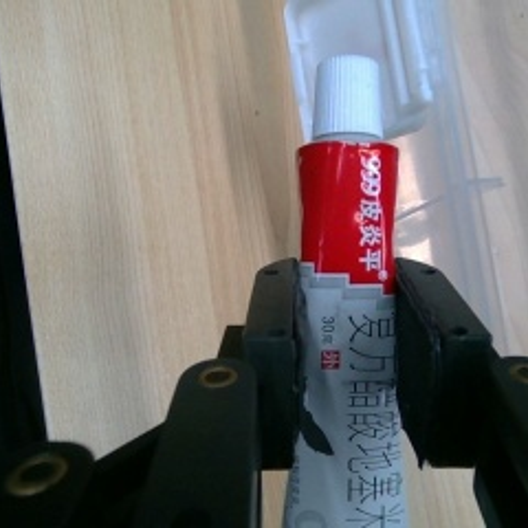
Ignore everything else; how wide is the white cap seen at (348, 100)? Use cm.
Looks like 1.2cm.
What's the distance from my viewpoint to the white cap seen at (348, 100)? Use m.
I'd say 0.090m.
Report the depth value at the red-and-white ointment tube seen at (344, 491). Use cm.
Approximately 8.7cm.
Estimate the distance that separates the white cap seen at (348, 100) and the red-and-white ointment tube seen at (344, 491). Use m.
Best guess: 0.072m.
